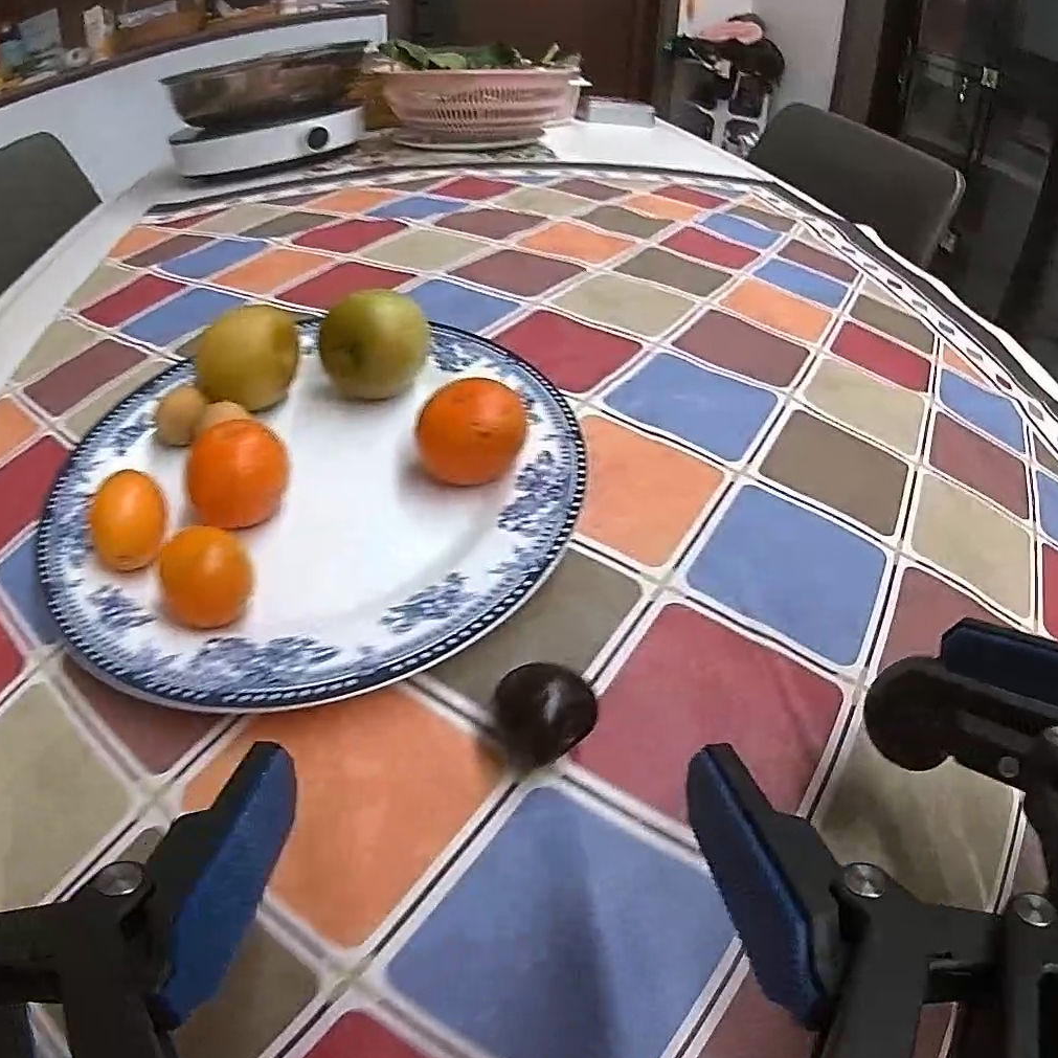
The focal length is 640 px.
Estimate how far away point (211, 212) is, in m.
0.51
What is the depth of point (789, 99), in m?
1.46
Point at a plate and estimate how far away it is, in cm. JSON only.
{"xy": [384, 569], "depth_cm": 21.2}
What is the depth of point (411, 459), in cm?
24.8
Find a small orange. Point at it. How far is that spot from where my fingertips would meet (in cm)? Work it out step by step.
Where the fingertips would meet: at (489, 752), depth ≈ 13.1 cm
Small orange: at (472, 428), depth ≈ 21.7 cm
Forward = object depth - fingertip depth = 21.7 - 13.1 = 8.6 cm
Right of the fingertips ≈ -0.6 cm
Down from the fingertips ≈ -8.8 cm
Distance = √(forward² + right² + down²) = √(8.6² + (-0.6)² + (-8.8)²) = 12.3 cm
